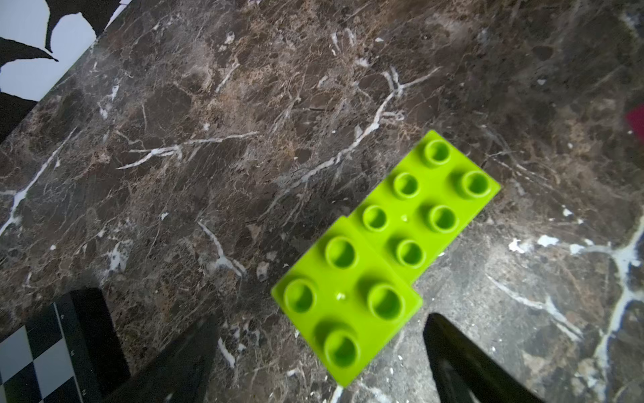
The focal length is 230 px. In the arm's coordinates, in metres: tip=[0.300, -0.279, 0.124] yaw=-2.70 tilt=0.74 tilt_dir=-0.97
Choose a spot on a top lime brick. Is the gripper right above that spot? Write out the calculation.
Top lime brick: pixel (347, 299)
Where the gripper would land: (316, 323)
Gap right in the image ≈ 0.014 m
Gap up in the image ≈ 0.014 m
Image right, in the arm's axes = (cos(yaw), sin(yaw)) = (cos(-2.70), sin(-2.70)) = (-0.904, -0.427)
Image up, in the arm's axes = (-sin(yaw), cos(yaw)) = (0.427, -0.904)
Move = gap right * image right + gap up * image up = 0.014 * (-0.904, -0.427) + 0.014 * (0.427, -0.904) = (-0.007, -0.019) m
New position = tip + move = (0.300, -0.279) + (-0.007, -0.019) = (0.293, -0.298) m
Length of the move = sqrt((-0.007)^2 + (-0.019)^2) = 0.02025 m
Lined up (within 0.02 m)? 0.02025 >= 0.02, so no
